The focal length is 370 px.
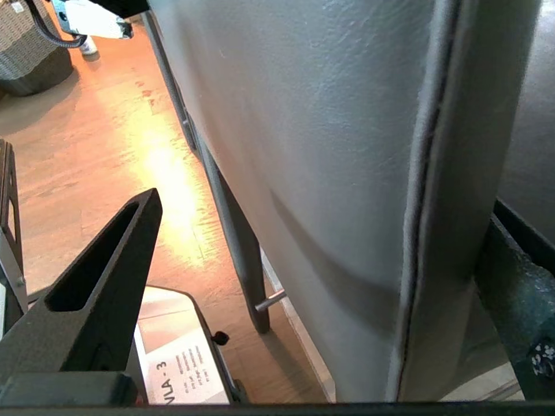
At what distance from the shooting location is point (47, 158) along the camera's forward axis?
4.079 feet

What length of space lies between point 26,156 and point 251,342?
3.540 feet

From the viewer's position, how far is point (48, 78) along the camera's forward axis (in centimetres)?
157.9

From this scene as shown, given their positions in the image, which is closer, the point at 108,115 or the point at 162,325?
the point at 162,325

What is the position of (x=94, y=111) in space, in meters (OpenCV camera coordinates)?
(-0.697, -0.366, 1.399)

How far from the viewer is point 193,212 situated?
38.37 inches

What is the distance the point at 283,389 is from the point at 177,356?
0.245 meters

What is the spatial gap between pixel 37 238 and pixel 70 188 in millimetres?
186

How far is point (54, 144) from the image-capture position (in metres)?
1.297

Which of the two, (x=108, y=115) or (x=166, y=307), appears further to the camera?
(x=108, y=115)

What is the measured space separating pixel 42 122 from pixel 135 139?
1.595 feet

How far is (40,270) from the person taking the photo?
0.913 metres

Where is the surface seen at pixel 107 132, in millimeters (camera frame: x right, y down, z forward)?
(-595, -264, 1288)

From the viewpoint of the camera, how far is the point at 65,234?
0.980m

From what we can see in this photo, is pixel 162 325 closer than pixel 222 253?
Yes

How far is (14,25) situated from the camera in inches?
56.14

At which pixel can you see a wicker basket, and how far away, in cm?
(3, 45), 142.4 cm

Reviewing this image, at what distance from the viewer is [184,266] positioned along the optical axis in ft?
2.836
